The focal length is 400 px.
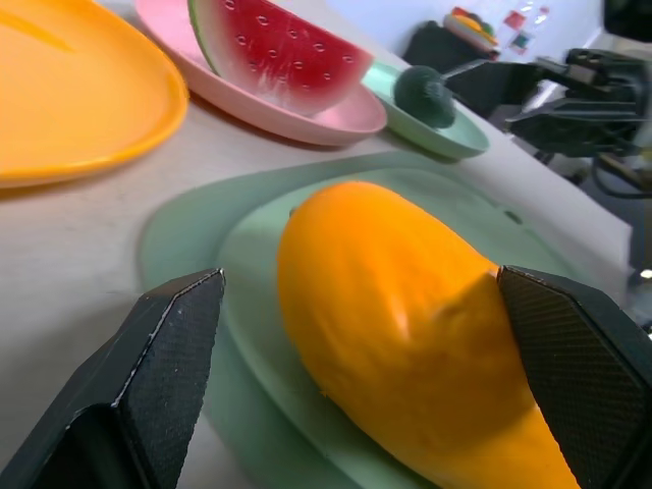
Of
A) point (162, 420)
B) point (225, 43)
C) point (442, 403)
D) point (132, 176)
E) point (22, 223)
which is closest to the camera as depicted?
point (162, 420)

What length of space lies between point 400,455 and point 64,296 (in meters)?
0.10

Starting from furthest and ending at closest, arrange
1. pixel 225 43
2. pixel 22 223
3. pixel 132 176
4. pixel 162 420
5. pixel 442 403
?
pixel 225 43, pixel 132 176, pixel 22 223, pixel 442 403, pixel 162 420

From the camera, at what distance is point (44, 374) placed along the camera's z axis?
0.10 metres

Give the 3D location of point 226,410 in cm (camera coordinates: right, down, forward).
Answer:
(-2.6, 4.4, 10.6)

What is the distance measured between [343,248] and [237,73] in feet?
0.62

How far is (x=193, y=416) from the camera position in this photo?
80 millimetres

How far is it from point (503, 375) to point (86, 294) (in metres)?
0.12

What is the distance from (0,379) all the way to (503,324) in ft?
0.39

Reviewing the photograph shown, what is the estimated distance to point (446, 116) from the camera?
0.41m

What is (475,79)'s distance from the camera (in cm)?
25.9

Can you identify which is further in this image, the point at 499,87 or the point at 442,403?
the point at 499,87

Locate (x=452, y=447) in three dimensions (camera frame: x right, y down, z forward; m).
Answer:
(0.028, 0.045, 0.089)

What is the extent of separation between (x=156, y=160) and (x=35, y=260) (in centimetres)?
7.3

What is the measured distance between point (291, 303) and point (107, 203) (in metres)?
0.09

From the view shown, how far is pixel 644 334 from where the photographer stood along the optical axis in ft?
0.22

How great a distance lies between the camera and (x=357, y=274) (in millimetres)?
97

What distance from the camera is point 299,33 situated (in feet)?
0.78

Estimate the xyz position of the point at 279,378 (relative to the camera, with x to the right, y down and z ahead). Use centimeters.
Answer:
(-1.3, 3.9, 11.7)

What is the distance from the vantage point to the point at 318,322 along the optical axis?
9.7 cm

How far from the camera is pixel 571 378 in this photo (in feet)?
0.24

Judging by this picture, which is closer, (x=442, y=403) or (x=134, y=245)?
(x=442, y=403)

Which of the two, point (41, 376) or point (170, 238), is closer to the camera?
point (41, 376)
